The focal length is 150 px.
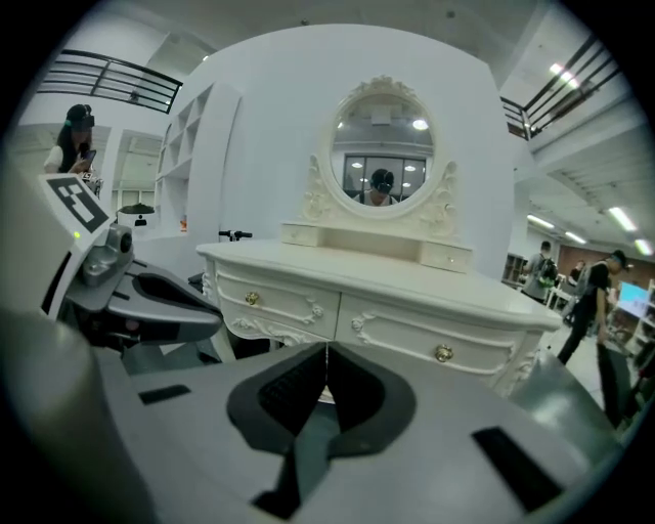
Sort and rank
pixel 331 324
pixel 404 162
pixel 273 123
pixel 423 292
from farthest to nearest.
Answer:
pixel 273 123 > pixel 404 162 > pixel 331 324 > pixel 423 292

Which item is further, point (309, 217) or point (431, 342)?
point (309, 217)

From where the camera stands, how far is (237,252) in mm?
366

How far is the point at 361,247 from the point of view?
0.569 meters

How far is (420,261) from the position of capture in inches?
18.29

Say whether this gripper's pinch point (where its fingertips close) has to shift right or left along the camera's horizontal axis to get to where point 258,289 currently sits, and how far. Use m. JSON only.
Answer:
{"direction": "left", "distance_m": 0.157}

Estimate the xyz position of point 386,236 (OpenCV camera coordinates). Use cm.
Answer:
(19.9, -9.1, 51.6)

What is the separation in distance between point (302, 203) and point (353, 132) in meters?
0.407

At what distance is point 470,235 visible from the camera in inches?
18.51

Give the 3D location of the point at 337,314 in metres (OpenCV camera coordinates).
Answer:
(0.015, 0.102, 0.294)

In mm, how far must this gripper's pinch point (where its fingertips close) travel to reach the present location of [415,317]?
198

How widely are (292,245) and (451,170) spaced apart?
0.682 metres

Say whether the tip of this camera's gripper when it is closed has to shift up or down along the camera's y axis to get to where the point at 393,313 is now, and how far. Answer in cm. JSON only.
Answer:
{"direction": "down", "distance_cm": 3.3}

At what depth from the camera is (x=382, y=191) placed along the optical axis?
23.32 inches

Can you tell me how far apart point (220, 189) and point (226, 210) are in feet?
0.527

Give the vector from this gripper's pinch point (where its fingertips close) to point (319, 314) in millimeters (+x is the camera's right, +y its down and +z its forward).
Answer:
(-12, 53, 199)

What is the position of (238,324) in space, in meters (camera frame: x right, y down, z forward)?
(-0.248, 0.170, 0.372)

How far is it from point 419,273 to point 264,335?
16.43 inches

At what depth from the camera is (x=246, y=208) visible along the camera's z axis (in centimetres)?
82.7

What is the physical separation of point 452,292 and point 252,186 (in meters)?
0.998

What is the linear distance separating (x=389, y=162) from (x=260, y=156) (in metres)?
0.694

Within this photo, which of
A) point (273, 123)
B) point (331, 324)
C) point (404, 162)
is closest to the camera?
point (331, 324)

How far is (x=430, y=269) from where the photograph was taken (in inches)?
16.16

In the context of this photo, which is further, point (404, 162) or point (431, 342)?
point (404, 162)

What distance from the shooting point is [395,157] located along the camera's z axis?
55.4 centimetres

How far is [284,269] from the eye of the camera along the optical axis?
0.964ft

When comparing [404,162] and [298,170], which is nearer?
[404,162]
